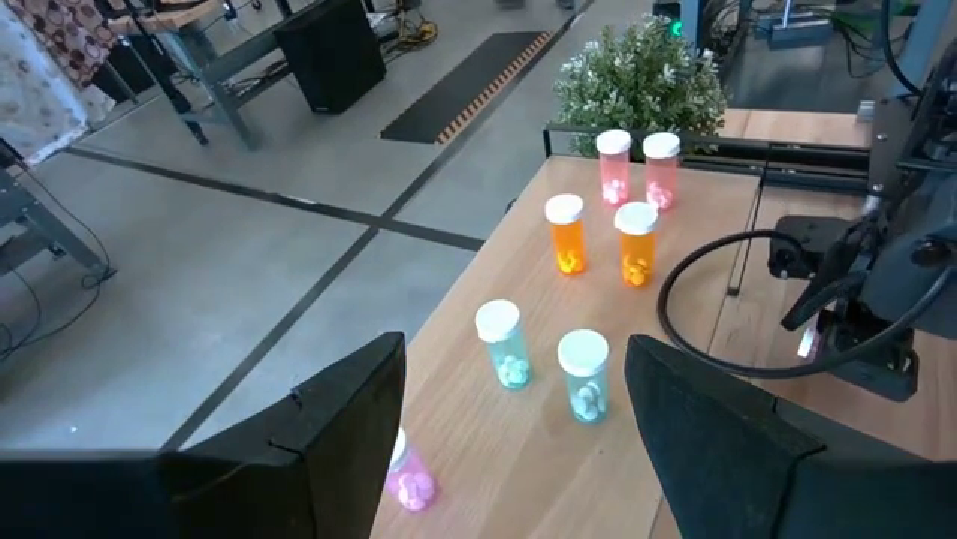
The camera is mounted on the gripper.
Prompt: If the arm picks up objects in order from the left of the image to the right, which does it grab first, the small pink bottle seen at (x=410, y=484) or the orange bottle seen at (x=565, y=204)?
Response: The small pink bottle.

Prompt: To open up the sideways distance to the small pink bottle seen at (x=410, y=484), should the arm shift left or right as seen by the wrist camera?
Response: Right.

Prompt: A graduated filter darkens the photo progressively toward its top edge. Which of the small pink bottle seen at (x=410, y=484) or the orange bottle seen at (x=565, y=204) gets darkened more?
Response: The orange bottle.

